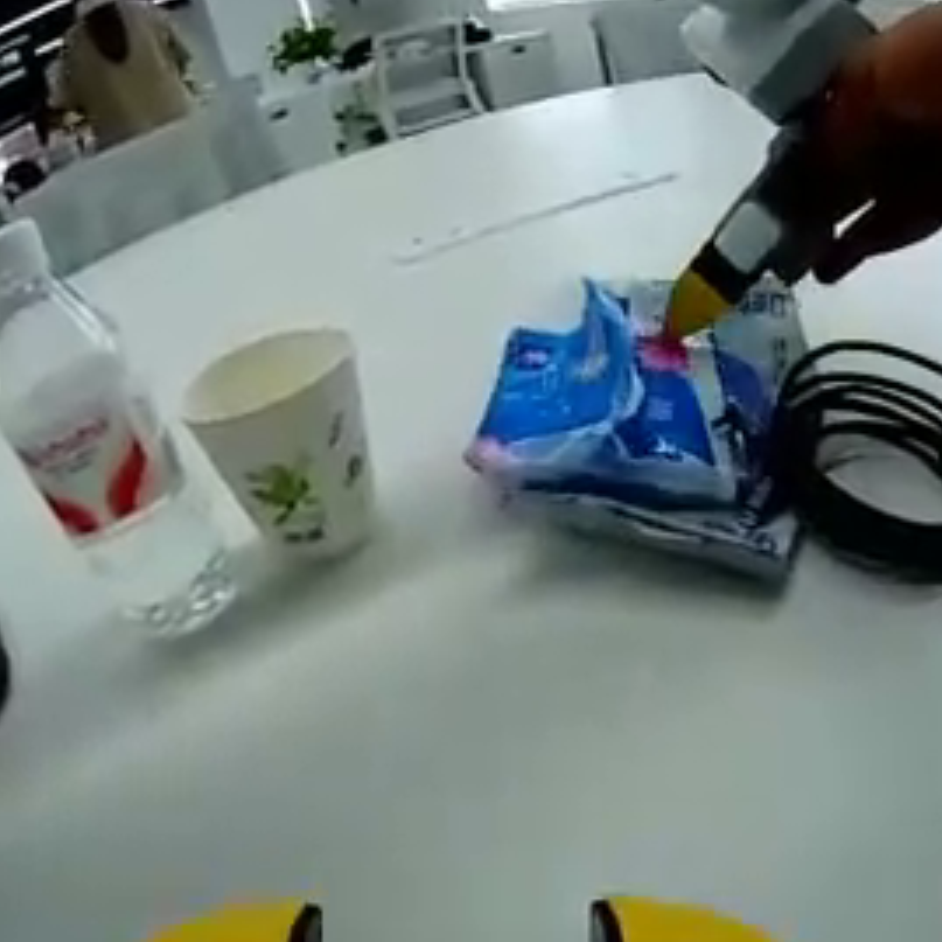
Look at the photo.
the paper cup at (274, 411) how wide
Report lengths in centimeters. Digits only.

6.0

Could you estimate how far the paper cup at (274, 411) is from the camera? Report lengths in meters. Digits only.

0.250

